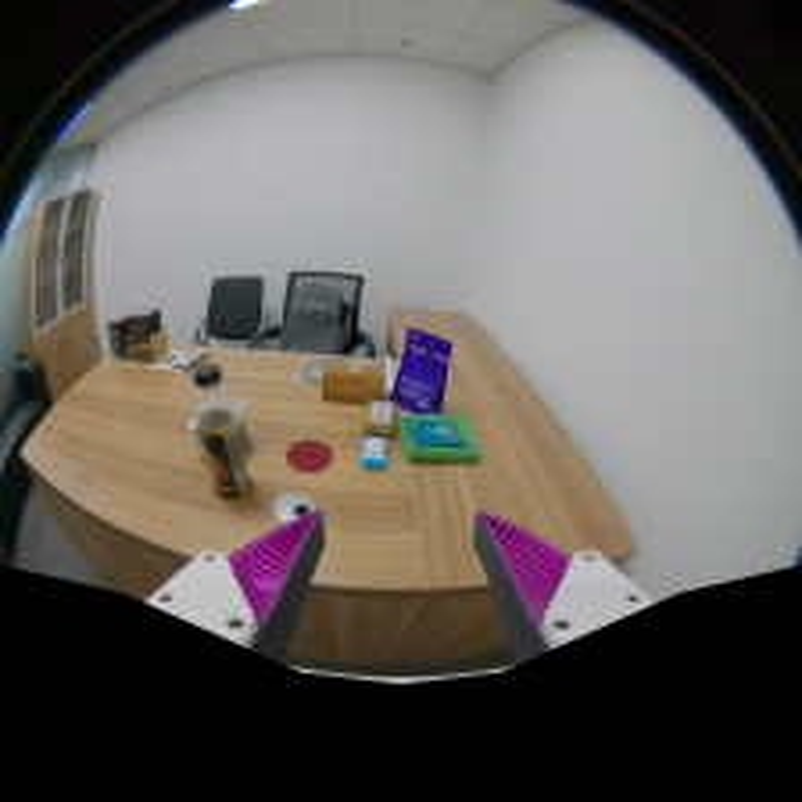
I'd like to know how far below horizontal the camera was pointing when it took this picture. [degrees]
around 31 deg
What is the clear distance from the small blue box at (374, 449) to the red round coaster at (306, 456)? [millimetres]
around 59 mm
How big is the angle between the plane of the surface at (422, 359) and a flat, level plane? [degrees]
around 80 deg
